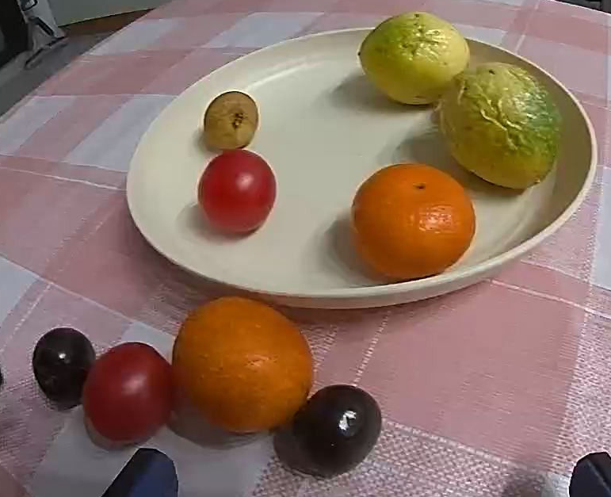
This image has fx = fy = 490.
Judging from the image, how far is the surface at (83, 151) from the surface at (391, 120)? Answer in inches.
Around 7.5 in.
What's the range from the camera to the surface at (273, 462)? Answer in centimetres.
Roughly 13.0 cm.
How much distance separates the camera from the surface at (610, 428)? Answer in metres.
Estimated at 0.115 m.
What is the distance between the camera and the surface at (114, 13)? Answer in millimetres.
Estimated at 1939 mm.
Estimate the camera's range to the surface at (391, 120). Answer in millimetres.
Estimated at 230 mm.
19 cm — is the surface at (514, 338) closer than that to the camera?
Yep
